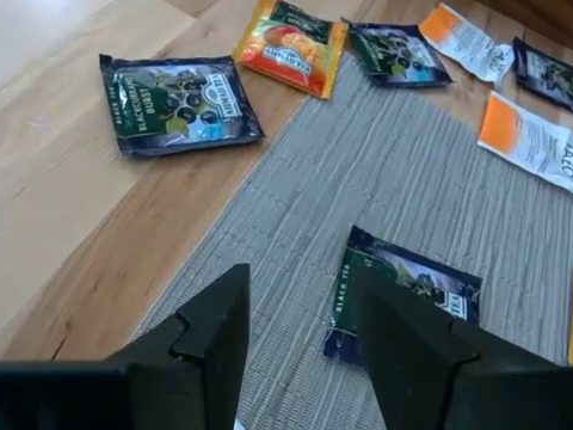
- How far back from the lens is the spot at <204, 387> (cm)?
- about 5.5 centimeters
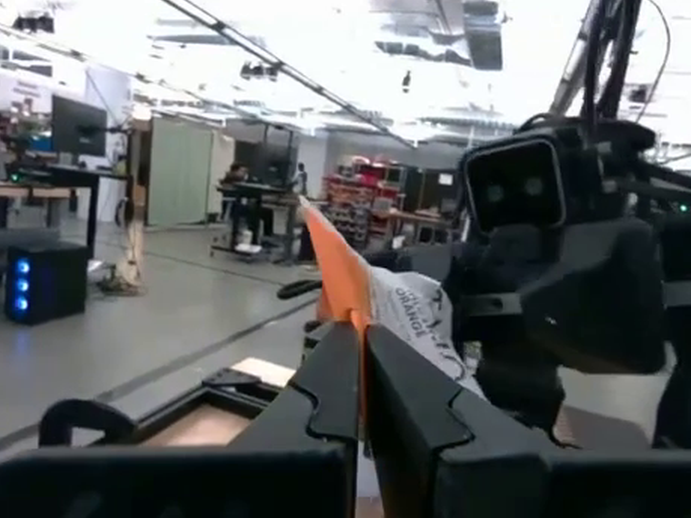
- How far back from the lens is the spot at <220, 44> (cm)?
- about 552.0 centimeters
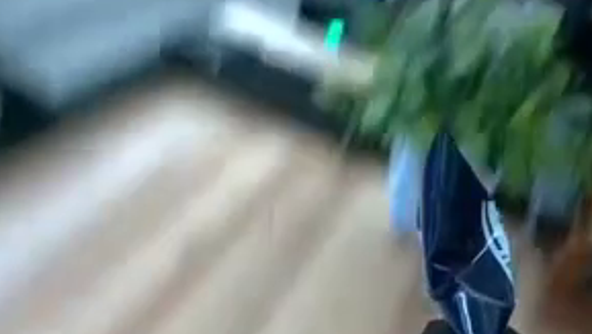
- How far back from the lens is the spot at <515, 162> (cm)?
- about 36.8 centimeters
